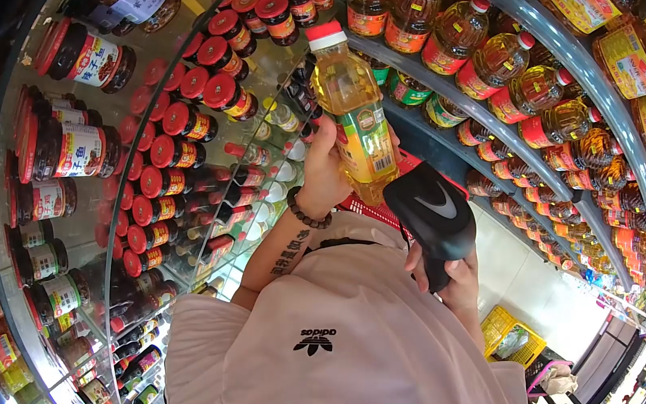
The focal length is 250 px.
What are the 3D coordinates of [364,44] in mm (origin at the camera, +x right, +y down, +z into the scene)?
(112, -450, 592)

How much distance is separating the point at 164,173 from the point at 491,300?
2.252 m

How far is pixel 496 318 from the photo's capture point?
1474mm

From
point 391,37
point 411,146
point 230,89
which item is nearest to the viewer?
point 230,89

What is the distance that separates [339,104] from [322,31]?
0.233 ft

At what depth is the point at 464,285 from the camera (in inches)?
9.25

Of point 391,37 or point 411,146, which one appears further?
point 411,146

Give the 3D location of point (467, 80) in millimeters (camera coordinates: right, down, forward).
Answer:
(350, -306, 480)

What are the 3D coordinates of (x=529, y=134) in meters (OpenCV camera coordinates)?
(0.557, -0.195, 0.479)

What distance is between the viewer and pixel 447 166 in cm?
136.9

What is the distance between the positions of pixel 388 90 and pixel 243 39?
64.9 centimetres

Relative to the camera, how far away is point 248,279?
1.321 ft

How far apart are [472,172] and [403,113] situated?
1.914ft

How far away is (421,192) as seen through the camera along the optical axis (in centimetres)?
21.3

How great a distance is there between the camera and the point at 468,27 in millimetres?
325

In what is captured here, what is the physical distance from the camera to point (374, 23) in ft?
1.610

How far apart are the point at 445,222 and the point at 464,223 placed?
2.0 cm

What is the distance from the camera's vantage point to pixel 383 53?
595 millimetres

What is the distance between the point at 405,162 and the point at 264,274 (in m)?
0.765

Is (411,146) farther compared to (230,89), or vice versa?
(411,146)

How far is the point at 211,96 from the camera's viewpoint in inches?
15.19

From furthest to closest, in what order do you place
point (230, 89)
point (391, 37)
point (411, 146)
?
point (411, 146) > point (391, 37) > point (230, 89)
